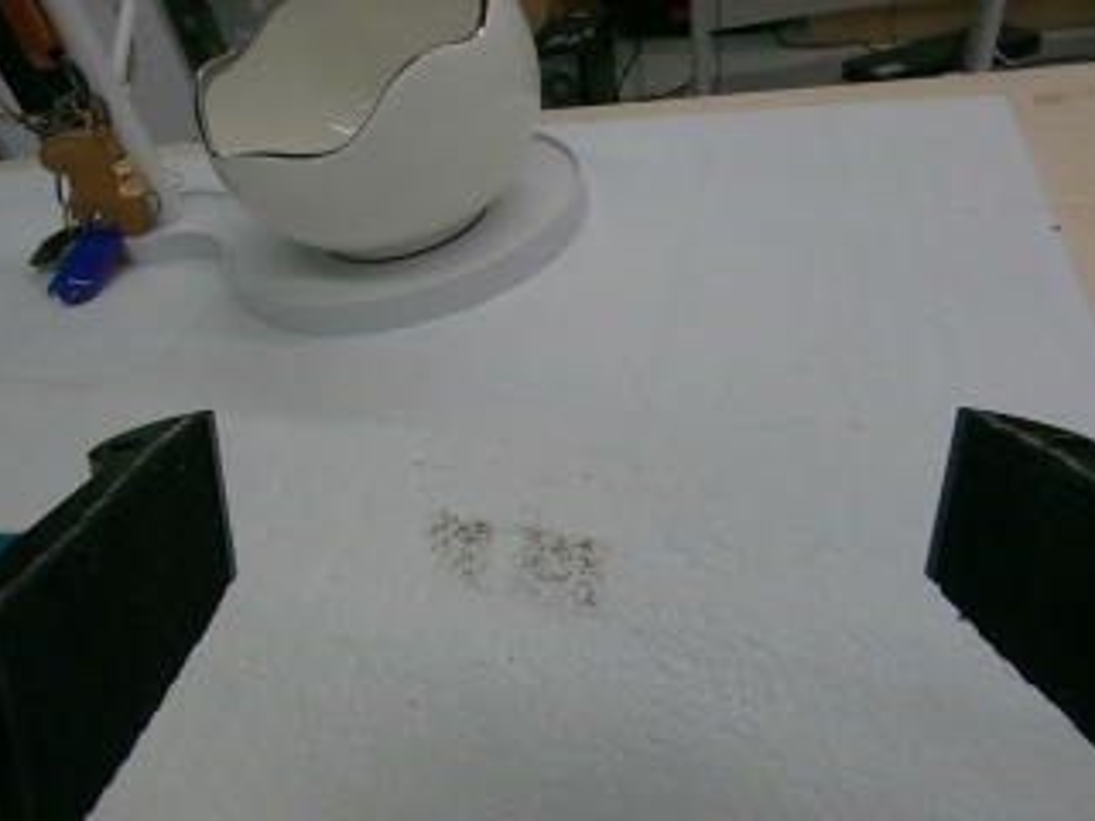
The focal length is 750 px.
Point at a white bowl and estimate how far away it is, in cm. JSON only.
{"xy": [402, 118], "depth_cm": 24.4}
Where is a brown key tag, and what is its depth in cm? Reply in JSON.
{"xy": [80, 155], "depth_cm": 35.6}
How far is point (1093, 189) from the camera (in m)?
0.294
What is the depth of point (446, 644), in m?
0.177
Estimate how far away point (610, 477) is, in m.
0.207
